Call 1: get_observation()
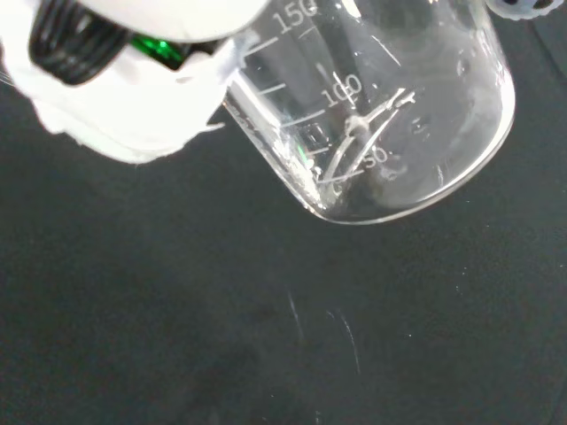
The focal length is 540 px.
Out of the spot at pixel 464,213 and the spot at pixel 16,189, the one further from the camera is the spot at pixel 464,213.
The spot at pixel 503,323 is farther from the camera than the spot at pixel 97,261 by 14 centimetres.
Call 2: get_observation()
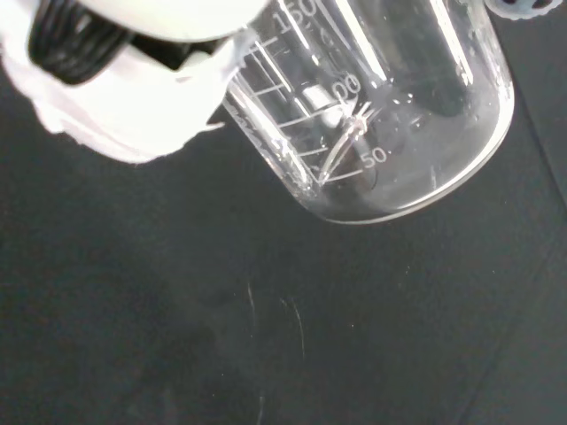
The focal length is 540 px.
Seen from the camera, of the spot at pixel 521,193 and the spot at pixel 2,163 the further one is the spot at pixel 521,193.
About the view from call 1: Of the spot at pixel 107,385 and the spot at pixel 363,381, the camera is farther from the spot at pixel 363,381.
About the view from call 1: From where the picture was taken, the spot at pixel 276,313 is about 27 centimetres away.
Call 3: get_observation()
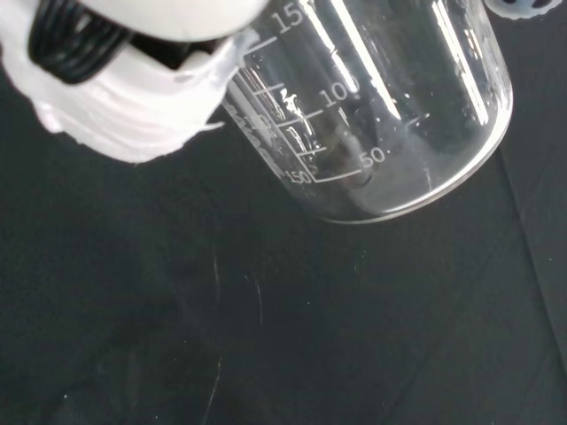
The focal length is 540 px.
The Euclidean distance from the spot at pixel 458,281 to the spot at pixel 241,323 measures 24 centimetres.
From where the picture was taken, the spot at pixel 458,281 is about 48 centimetres away.
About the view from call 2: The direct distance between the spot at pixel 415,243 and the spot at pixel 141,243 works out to 20 centimetres.
